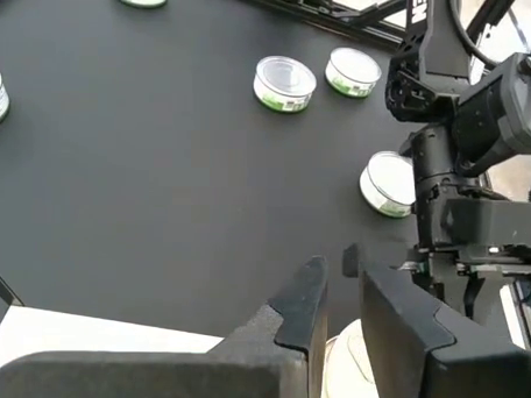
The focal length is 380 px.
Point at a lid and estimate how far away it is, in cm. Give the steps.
Pixel: (283, 73)
Endpoints: (258, 67), (314, 85)
Apparent span = √((314 − 258)² + (85 − 67)²) = 59 px
Actual span ≈ 8.2 cm
Depth = focal length × actual span / apparent span = 380 × 8.2 / 59 = 52.8 cm
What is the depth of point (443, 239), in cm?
30.2
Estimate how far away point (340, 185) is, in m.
0.491
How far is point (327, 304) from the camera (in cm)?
39.1
